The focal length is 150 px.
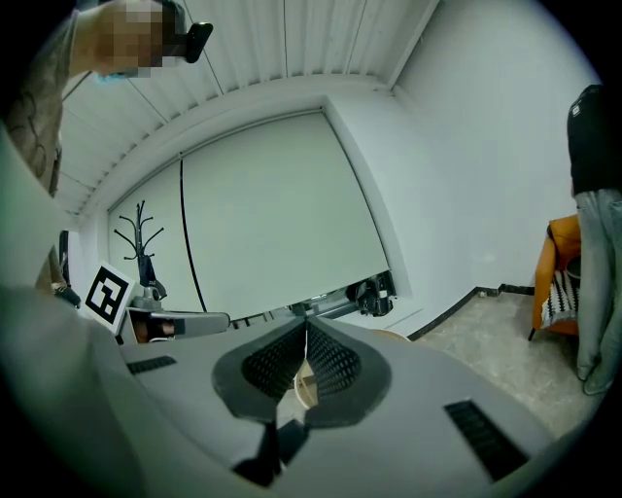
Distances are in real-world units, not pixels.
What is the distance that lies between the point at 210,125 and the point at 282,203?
124.8 centimetres

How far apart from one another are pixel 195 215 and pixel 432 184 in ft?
7.583

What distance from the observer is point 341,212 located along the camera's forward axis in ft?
4.098

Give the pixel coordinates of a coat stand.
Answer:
[139,237]

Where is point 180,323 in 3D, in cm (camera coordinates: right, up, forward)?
(-14.1, -8.3, 12.0)

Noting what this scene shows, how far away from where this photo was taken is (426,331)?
1016 millimetres

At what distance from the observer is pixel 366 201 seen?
1.282 metres

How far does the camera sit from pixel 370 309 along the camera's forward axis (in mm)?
1076

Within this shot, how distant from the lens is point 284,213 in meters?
1.227

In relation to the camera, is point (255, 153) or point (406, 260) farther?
point (255, 153)

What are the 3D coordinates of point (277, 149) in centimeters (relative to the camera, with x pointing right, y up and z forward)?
(-30.9, 96.6, 127.8)

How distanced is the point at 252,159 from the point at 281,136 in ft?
1.271

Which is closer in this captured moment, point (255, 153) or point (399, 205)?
point (399, 205)

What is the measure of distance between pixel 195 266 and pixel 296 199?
3.636ft

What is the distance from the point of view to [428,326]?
3.350 feet

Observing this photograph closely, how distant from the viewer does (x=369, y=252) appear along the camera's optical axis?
1.231 m

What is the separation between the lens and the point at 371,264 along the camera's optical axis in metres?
1.222
